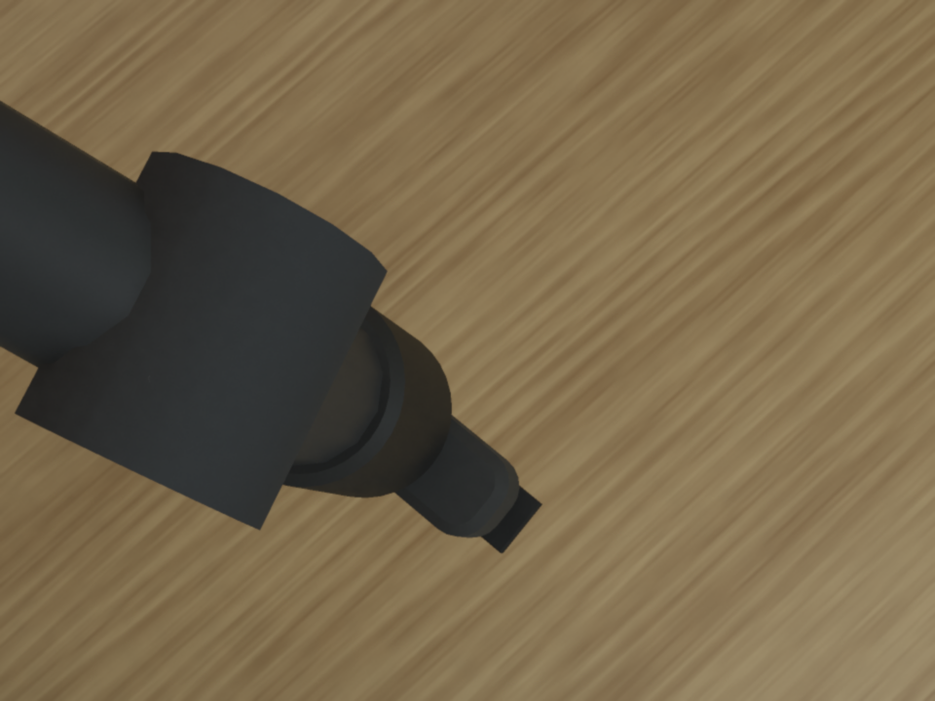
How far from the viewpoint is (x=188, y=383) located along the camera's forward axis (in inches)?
10.89

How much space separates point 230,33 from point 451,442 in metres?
0.338

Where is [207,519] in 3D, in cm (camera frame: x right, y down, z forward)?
(-11.4, 7.4, 66.7)

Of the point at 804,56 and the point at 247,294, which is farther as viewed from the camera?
the point at 804,56

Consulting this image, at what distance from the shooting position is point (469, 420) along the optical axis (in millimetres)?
674

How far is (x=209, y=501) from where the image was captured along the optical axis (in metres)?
0.280

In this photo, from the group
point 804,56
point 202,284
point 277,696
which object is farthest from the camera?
point 804,56

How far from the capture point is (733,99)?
2.294 feet

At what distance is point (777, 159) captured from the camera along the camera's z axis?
27.34 inches

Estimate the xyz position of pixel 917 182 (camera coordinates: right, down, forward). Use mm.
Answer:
(206, -77, 693)

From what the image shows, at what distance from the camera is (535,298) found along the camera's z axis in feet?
2.242

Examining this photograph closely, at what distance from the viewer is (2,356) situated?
679mm

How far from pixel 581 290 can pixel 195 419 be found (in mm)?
421

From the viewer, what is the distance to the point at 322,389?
0.299 meters

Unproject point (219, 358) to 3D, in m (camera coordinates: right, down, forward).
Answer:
(-0.046, 0.002, 0.279)

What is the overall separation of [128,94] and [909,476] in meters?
0.393

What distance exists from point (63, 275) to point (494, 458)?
0.184m

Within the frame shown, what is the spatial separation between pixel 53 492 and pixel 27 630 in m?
0.061

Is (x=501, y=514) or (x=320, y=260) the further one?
(x=501, y=514)

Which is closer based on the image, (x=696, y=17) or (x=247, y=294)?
(x=247, y=294)

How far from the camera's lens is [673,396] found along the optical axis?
2.217 feet

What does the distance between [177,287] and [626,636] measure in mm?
420

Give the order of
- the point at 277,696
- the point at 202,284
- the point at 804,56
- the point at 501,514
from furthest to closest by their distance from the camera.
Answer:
the point at 804,56 > the point at 277,696 > the point at 501,514 > the point at 202,284
